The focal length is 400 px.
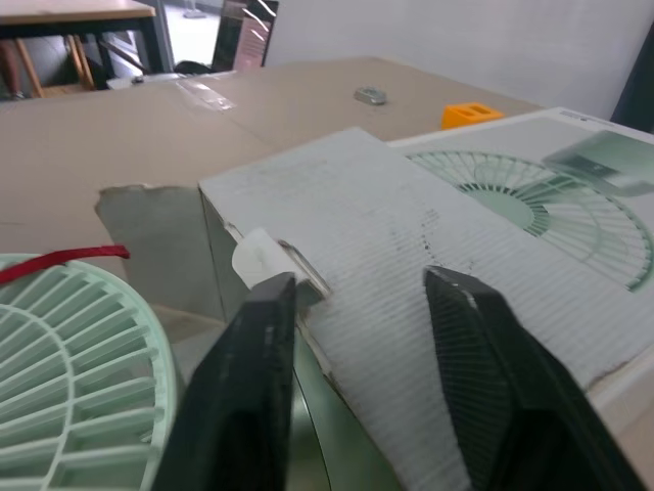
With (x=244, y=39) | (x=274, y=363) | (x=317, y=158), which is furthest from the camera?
(x=244, y=39)

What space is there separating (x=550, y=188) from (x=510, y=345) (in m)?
0.133

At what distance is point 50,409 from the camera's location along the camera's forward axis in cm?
9.0

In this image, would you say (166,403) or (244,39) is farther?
(244,39)

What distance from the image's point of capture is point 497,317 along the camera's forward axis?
0.239ft

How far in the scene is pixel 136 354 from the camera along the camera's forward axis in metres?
0.101

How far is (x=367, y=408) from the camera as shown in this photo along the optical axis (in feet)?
0.289

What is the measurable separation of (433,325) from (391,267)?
0.028 m

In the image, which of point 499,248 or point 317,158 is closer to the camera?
point 499,248

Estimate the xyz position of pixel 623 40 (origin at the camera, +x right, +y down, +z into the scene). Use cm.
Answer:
(41.0, -29.0, 54.9)

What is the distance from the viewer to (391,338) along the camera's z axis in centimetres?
10.3

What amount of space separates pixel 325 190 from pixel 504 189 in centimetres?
7.8

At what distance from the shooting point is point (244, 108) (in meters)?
0.496

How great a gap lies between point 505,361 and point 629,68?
0.691 meters

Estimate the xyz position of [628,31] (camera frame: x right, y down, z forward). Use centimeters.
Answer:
(41.1, -29.9, 54.1)

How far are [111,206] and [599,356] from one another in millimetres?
189

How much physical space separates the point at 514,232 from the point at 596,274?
0.028m

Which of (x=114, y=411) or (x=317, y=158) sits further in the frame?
(x=317, y=158)

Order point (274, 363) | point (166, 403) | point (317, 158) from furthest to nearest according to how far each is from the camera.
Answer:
1. point (317, 158)
2. point (166, 403)
3. point (274, 363)

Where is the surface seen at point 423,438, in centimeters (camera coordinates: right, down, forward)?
(2.0, 4.0, 8.3)

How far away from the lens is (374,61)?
0.725 m

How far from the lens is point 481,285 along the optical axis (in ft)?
0.283

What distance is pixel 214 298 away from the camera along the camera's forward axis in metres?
0.212
